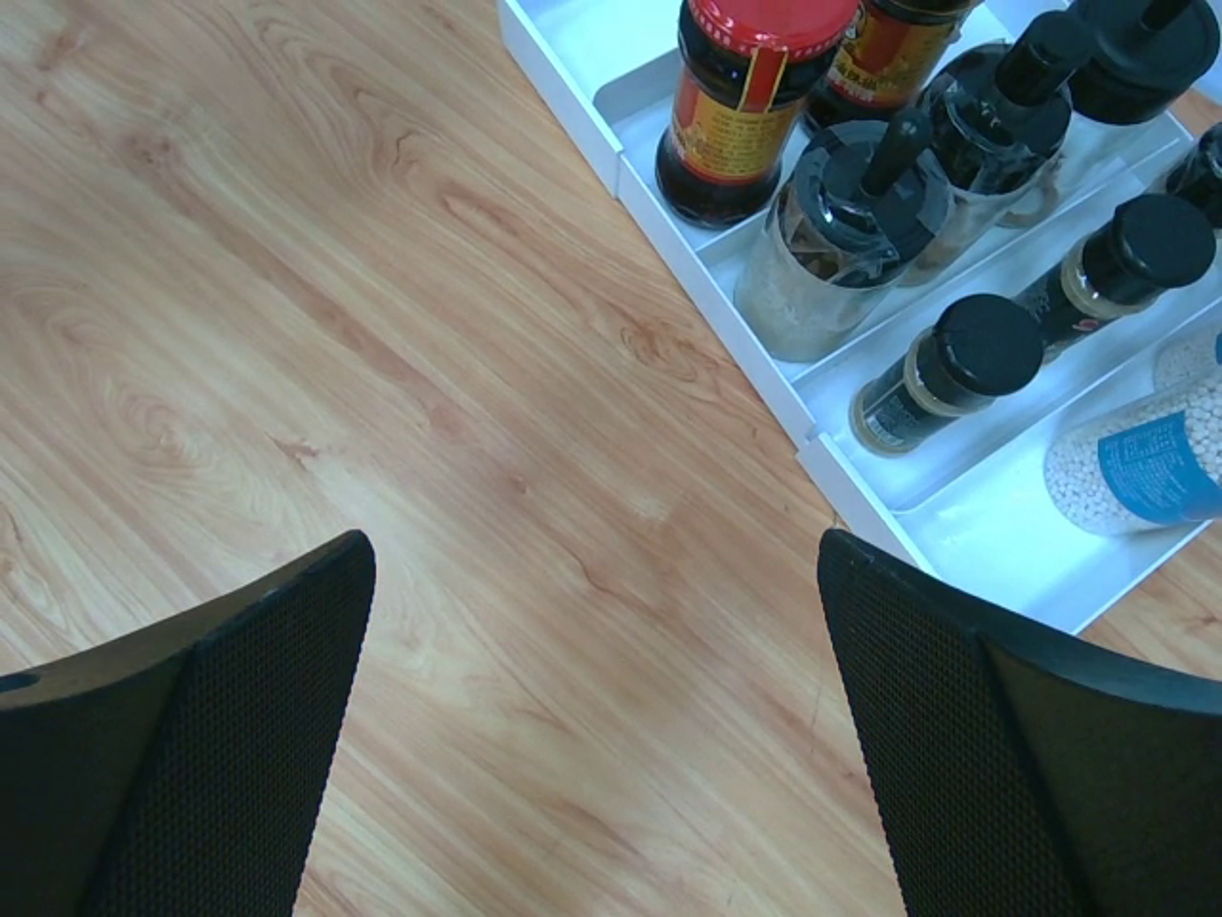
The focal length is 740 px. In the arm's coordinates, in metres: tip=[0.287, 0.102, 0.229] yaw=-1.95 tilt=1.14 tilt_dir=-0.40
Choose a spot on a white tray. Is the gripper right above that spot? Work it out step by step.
White tray: at (961, 507)
Going straight down, the gripper lands at: (578, 619)
Gap right in the image ≈ 0.192 m
Gap up in the image ≈ 0.055 m
Image right, in the arm's axes = (cos(yaw), sin(yaw)) = (cos(-1.95), sin(-1.95)) = (-0.370, -0.929)
Image up, in the arm's axes = (-sin(yaw), cos(yaw)) = (0.929, -0.370)
Move = gap right * image right + gap up * image up = 0.192 * (-0.370, -0.929) + 0.055 * (0.929, -0.370) = (-0.020, -0.199) m
Goal = tip + move = (0.287, 0.102) + (-0.020, -0.199) = (0.267, -0.097) m
Distance to move = sqrt((-0.020)^2 + (-0.199)^2) = 0.200 m
Lined up (within 0.02 m)? 0.200 >= 0.02, so no
